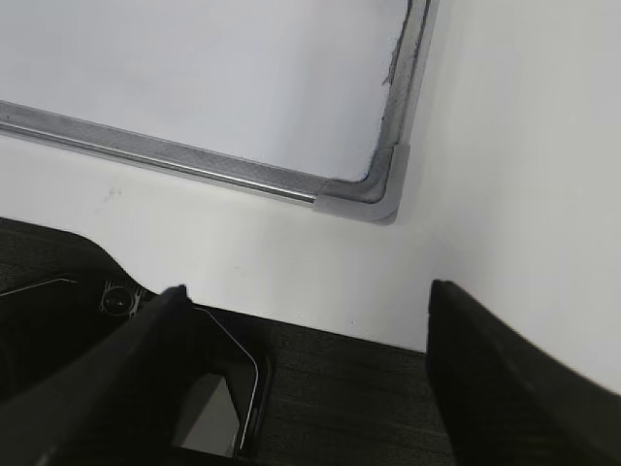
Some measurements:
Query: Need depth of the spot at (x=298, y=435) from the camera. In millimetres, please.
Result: It's roughly 1036 mm from the lens.
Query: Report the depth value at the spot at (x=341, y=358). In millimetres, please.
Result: Roughly 1047 mm from the viewpoint.
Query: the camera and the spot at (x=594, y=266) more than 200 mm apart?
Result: yes
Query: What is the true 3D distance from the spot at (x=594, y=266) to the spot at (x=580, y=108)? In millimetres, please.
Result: Just about 94 mm.
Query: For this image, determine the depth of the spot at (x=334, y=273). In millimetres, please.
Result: It's 274 mm away.
